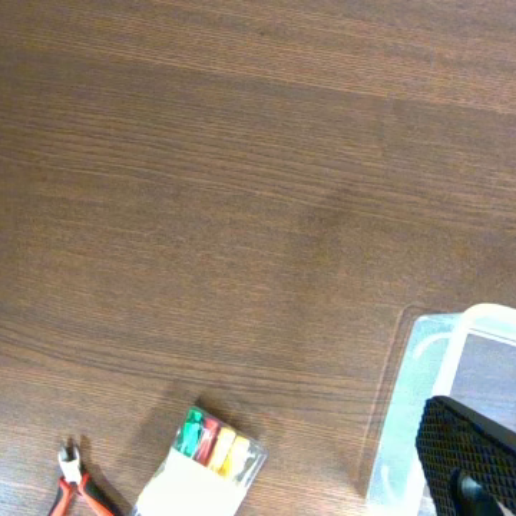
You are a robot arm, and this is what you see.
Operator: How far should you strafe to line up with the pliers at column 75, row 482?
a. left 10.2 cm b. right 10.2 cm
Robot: a
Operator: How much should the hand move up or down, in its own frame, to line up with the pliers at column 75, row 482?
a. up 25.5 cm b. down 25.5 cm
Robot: b
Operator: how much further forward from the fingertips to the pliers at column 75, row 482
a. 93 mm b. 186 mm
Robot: b
